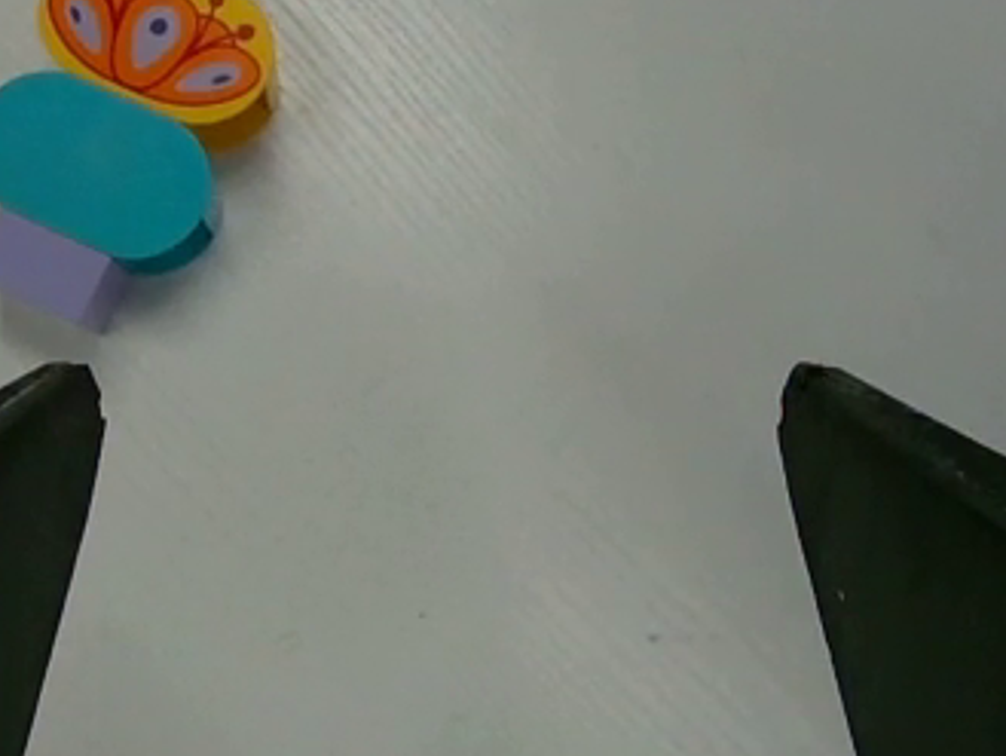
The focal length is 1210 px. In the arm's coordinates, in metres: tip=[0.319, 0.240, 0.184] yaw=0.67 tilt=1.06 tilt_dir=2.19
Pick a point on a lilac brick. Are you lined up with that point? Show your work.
Lilac brick: at (32, 264)
Spot straight below the gripper: (382, 431)
Error right in the image ≈ -0.088 m
Error up in the image ≈ 0.040 m
Image right, in the arm's axes = (cos(yaw), sin(yaw)) = (cos(0.67), sin(0.67)) = (0.784, 0.621)
Image up, in the arm's axes = (-sin(yaw), cos(yaw)) = (-0.621, 0.784)
Move = error right × image right + error up × image up = -0.088 × (0.784, 0.621) + 0.040 × (-0.621, 0.784) = (-0.094, -0.023) m
Goal = tip + move = (0.319, 0.240) + (-0.094, -0.023) = (0.225, 0.217) m
Length of the move = √((-0.094)² + (-0.023)²) = 0.097 m
Lined up (within 0.02 m)? 0.097 ≥ 0.02, so no
